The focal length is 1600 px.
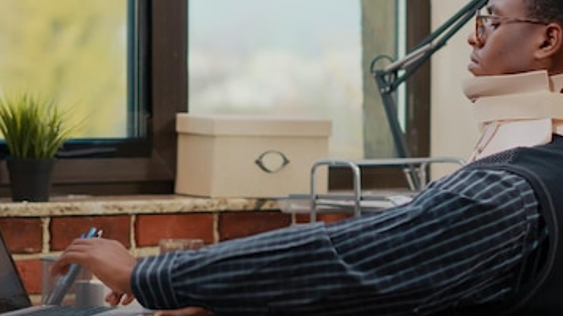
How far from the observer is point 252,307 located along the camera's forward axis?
192cm

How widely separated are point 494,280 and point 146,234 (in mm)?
1317

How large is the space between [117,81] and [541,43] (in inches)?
54.1

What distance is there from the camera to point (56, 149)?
3018 mm

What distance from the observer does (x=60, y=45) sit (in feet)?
10.4

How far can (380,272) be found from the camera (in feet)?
6.12

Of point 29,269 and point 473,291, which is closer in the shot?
point 473,291

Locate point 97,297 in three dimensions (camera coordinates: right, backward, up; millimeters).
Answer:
(-286, -2479, -218)

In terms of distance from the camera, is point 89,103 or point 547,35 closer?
point 547,35

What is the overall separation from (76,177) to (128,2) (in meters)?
0.38

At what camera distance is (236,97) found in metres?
3.40

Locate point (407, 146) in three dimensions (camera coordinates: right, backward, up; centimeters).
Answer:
(28, -359, 3)

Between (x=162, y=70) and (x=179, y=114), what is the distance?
0.10 m

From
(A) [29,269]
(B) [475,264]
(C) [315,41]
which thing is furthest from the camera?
(C) [315,41]

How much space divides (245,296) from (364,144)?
1.70 m

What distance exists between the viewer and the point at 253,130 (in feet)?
10.4

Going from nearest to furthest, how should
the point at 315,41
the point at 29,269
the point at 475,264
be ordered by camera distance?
the point at 475,264 → the point at 29,269 → the point at 315,41

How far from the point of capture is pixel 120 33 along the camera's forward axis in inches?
128

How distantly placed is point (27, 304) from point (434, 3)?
1.56 m

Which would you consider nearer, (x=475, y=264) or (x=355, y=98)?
(x=475, y=264)

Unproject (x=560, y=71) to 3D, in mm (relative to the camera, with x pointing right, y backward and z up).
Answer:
(358, -2064, 111)

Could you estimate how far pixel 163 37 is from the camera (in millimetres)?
3279

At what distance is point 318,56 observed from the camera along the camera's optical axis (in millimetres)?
3518
